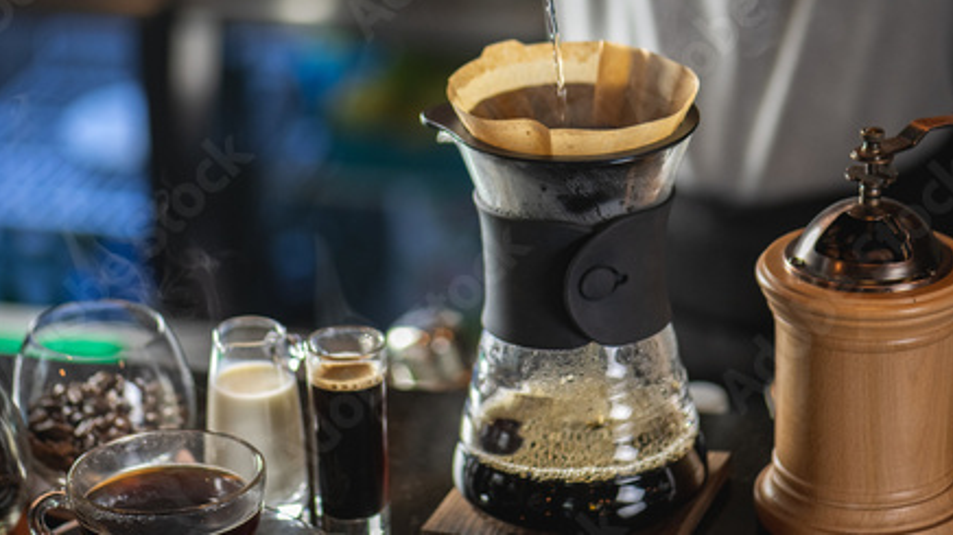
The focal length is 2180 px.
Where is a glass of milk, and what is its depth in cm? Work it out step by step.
Pixel: (261, 402)
Edge pixels: (234, 317), (296, 514)
Span in the image = sqrt((296 - 234)^2 + (514 - 317)^2) = 207 px
Real span: about 9.9 cm
Distance = focal length * real span / span in the image = 2180 * 9.9 / 207 = 104.3 cm
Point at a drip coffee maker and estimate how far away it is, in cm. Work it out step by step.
Pixel: (575, 298)
Edge pixels: (567, 44), (584, 529)
Span in the image = sqrt((584 - 567)^2 + (529 - 44)^2) = 485 px
Real span: about 22.1 cm
Distance = focal length * real span / span in the image = 2180 * 22.1 / 485 = 99.3 cm
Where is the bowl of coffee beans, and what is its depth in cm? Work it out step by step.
Pixel: (97, 381)
Edge pixels: (22, 415), (178, 343)
Span in the image = sqrt((178 - 22)^2 + (415 - 343)^2) = 172 px
Real span: about 8.4 cm
Distance = focal length * real span / span in the image = 2180 * 8.4 / 172 = 106.5 cm
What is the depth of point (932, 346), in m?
0.955
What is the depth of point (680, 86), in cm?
98.3
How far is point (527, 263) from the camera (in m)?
0.979
